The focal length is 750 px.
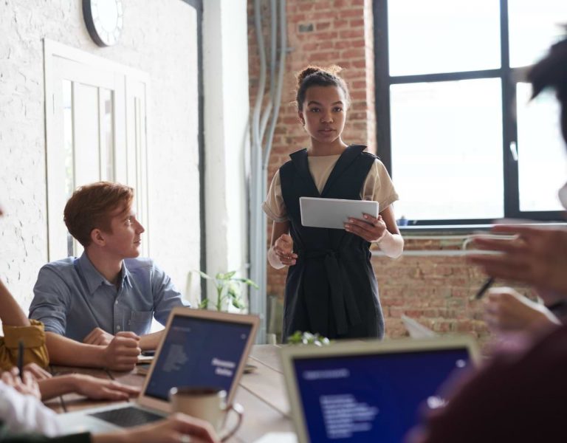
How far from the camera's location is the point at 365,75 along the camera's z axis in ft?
17.7

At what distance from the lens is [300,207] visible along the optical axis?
2.74m

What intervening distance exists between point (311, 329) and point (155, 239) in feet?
6.30

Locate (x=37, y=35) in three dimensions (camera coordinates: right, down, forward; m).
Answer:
(-1.13, -0.85, 3.46)

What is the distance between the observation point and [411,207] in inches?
221

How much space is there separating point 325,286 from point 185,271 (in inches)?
89.4

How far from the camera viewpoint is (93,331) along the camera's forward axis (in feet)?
7.25

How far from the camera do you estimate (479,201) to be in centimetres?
548

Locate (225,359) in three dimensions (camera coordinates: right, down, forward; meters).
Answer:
(-0.11, 0.26, 1.43)

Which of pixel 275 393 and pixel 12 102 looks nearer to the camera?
pixel 275 393

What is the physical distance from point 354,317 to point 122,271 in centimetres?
88

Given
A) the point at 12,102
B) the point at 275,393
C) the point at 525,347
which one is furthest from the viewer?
the point at 12,102

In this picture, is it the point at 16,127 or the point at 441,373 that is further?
the point at 16,127

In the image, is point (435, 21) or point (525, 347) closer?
point (525, 347)

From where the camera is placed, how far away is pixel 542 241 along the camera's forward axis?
93cm

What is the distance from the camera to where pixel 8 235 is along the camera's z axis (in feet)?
10.6

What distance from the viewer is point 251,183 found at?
218 inches

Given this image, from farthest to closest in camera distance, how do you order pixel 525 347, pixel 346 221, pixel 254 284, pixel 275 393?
pixel 254 284 → pixel 346 221 → pixel 275 393 → pixel 525 347

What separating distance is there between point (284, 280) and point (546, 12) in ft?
8.79

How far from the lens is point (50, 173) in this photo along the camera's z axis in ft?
11.5

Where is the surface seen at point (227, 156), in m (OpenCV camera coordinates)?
(-0.39, -0.45, 5.25)

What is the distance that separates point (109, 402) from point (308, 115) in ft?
5.50

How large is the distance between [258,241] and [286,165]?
96.7 inches
